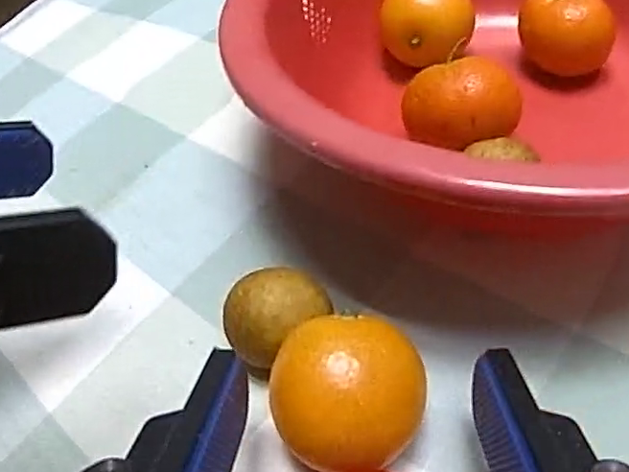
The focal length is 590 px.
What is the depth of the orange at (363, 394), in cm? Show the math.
Actual size ≈ 3.4 cm
Opposite edges: (268, 394), (426, 394)
Size in pixels = 426 - 268 = 158 px
Distance = focal length · actual size / size in pixels = 590 · 3.4 / 158 = 12.7 cm
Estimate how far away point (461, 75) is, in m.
0.18
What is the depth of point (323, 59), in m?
0.21
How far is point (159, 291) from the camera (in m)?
0.18
